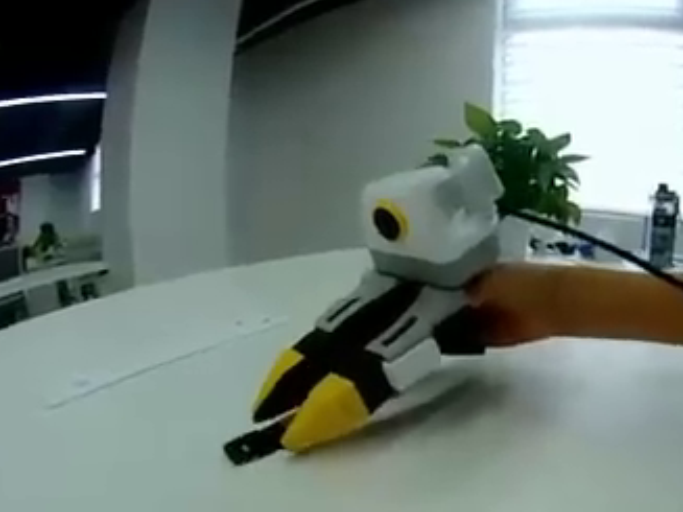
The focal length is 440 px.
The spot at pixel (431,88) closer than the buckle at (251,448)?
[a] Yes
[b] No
b
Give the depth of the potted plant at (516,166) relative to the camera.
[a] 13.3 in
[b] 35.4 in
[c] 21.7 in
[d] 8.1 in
b
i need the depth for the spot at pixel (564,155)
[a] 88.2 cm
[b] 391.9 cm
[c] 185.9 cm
a
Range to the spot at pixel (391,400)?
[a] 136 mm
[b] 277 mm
b
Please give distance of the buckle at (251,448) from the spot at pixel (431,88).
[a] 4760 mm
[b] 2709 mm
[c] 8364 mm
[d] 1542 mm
b
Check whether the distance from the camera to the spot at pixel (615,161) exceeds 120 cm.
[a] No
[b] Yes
b
